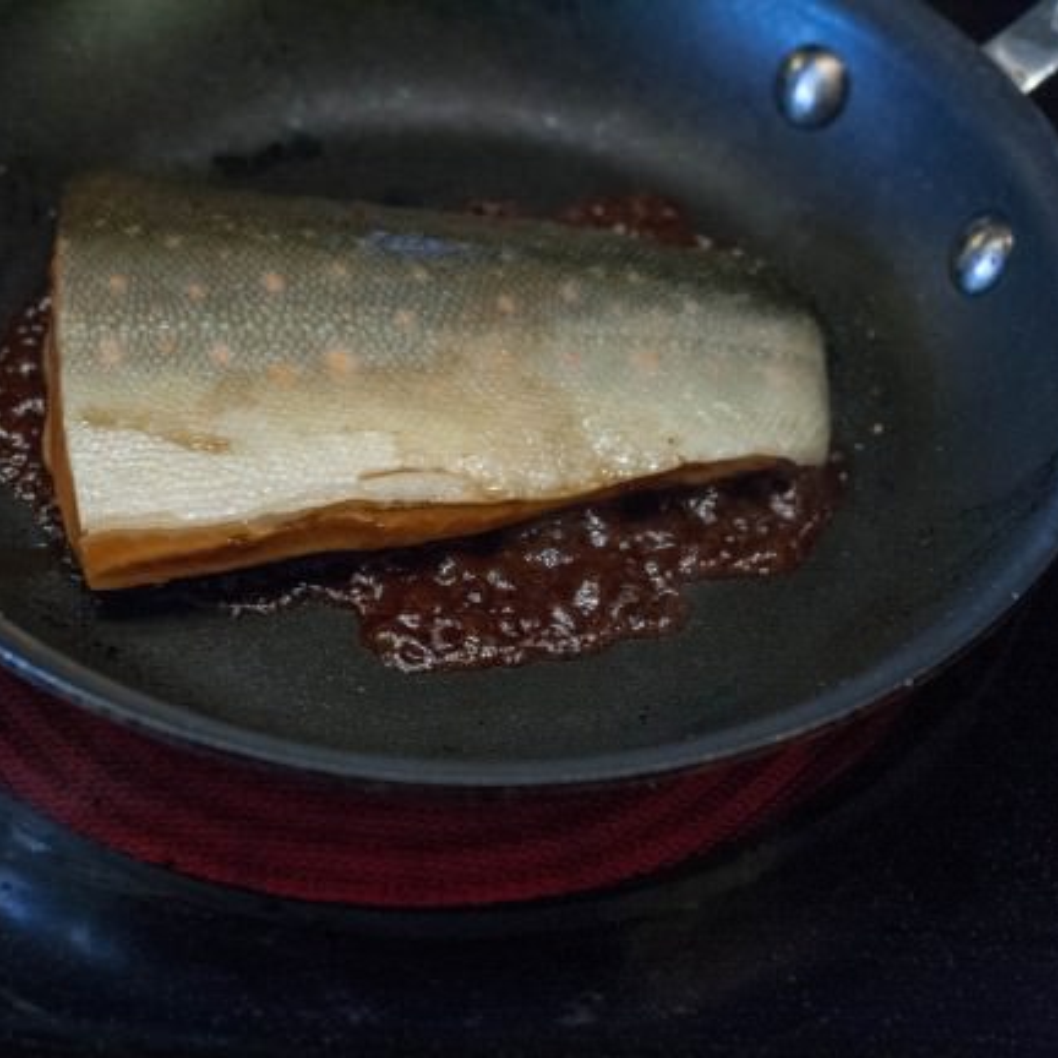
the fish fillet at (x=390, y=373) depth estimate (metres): 0.481
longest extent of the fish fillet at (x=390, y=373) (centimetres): 14.0
